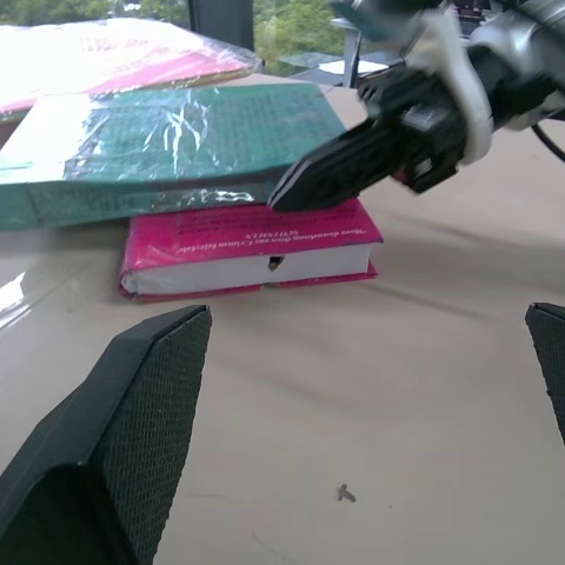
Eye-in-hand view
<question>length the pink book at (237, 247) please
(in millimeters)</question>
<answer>about 154 millimeters</answer>
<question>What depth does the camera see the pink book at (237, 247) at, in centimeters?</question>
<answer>about 27.6 centimeters</answer>
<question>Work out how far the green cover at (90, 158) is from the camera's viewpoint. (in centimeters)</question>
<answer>about 30.4 centimeters</answer>
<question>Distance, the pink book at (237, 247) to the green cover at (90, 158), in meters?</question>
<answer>about 0.126 meters</answer>
